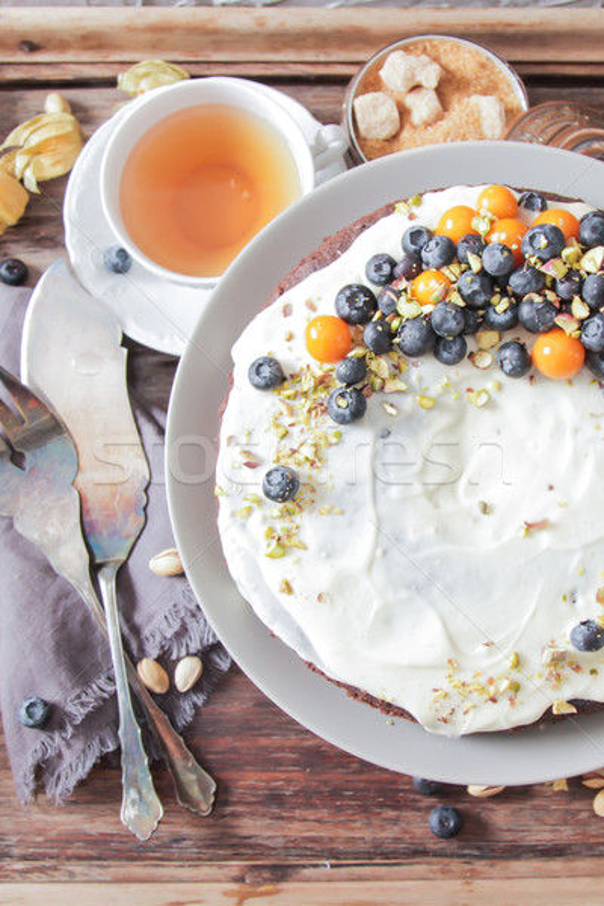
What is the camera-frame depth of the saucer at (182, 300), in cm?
65.3
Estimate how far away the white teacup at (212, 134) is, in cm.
64.0
